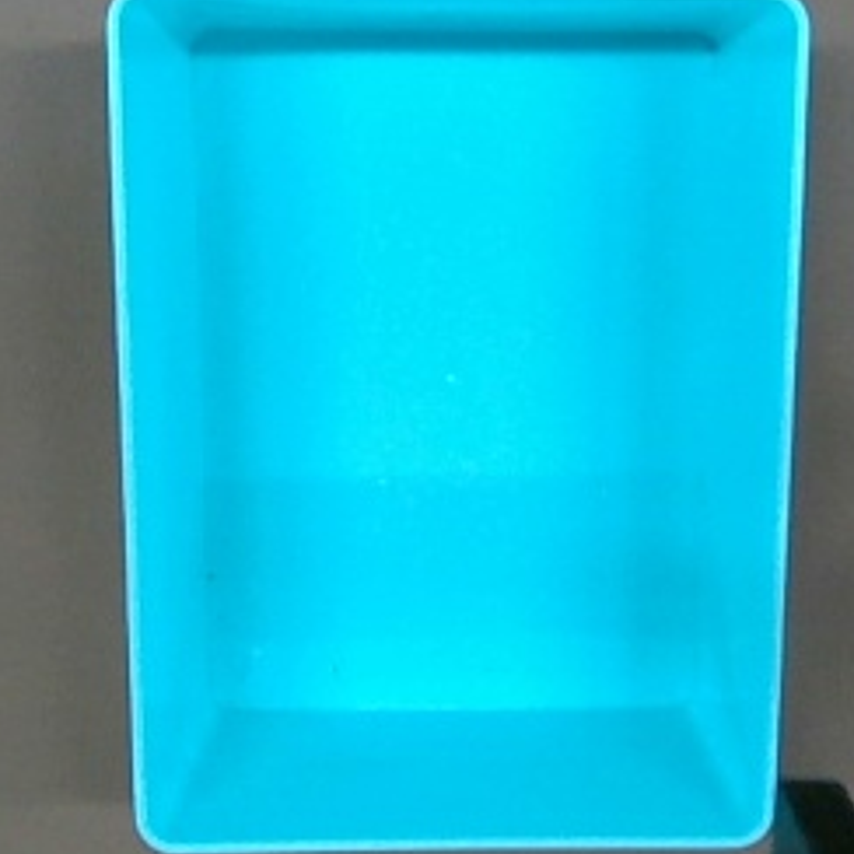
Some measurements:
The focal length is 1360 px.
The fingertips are four hundred nineteen millimetres off the table.
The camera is five hundred seventy-two millimetres above the table.
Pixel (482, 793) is seventy-one millimetres above the table.
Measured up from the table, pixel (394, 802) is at seventy-six millimetres.
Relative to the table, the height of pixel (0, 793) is zero millimetres.
